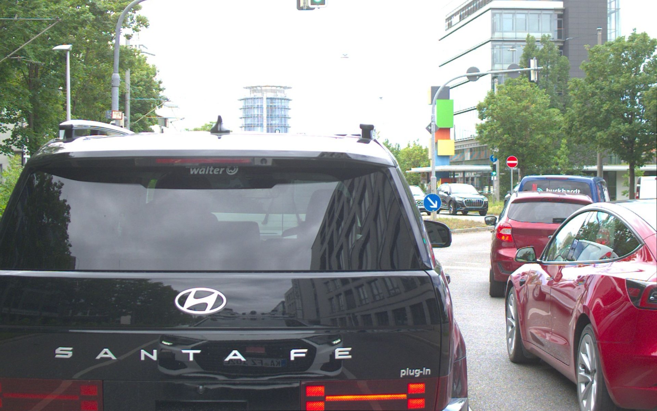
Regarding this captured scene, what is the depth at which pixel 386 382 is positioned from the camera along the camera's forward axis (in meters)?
3.76

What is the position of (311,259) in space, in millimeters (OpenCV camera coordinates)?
(-49, 190, 3892)

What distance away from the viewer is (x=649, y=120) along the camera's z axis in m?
63.0

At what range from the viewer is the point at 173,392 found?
3684mm

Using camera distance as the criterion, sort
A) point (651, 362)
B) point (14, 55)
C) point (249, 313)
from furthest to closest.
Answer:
point (14, 55)
point (651, 362)
point (249, 313)

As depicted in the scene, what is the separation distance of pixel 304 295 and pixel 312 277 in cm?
8

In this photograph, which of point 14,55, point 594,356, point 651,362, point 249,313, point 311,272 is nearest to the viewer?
point 249,313

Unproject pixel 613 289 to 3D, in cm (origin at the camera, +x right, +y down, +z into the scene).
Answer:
(171, 52, 696)

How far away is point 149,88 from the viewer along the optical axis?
7535cm

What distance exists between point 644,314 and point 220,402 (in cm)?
341

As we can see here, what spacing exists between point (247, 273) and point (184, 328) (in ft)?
1.17

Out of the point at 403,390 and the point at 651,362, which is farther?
the point at 651,362

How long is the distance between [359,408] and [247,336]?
42 cm

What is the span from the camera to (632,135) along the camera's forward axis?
65312mm

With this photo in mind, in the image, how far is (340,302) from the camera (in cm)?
366

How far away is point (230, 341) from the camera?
3740 millimetres

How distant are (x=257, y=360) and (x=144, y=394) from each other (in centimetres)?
37

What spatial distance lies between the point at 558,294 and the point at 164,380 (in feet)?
17.1

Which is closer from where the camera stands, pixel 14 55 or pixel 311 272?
pixel 311 272

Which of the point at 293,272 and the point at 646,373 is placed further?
the point at 646,373

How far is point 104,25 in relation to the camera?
4857 centimetres

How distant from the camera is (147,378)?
3778 mm

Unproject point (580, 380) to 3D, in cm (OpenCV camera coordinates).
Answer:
(170, 119, 783)
